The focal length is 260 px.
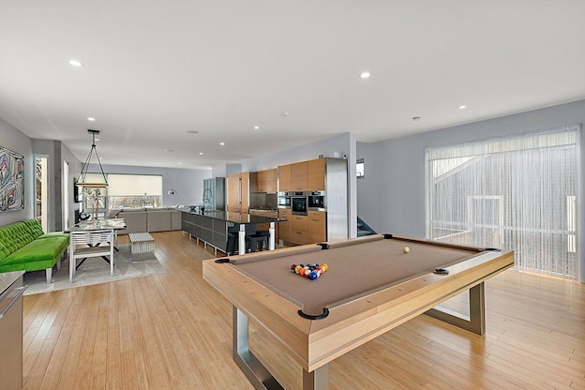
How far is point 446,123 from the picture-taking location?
4.81 metres

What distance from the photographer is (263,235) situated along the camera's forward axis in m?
4.66

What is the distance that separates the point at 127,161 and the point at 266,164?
17.6 ft

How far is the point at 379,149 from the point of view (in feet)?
21.4

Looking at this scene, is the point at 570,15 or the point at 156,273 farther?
the point at 156,273

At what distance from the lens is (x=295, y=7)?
5.80 ft

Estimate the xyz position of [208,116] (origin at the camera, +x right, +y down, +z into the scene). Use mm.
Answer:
(-1358, -1266, 4276)

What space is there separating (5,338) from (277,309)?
1.51 metres

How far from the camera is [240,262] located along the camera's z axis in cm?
203

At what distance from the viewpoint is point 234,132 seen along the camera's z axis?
5.37 meters

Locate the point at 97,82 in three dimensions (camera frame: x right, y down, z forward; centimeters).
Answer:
(-213, -123, 288)

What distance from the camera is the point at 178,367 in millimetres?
1988

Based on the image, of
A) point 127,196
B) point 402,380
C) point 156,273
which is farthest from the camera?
point 127,196

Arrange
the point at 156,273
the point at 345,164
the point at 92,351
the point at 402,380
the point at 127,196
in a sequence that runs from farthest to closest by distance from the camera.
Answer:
the point at 127,196 → the point at 345,164 → the point at 156,273 → the point at 92,351 → the point at 402,380

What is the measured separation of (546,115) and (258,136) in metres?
4.88

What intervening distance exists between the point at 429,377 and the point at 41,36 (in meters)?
3.84

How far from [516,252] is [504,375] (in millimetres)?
3257

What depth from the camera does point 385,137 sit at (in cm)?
601

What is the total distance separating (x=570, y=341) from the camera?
7.53 ft

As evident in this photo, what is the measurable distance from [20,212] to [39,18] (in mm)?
4660

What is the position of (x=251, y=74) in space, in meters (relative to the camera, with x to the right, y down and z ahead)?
(-0.43, -1.26, 2.77)

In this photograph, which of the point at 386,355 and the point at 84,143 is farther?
the point at 84,143
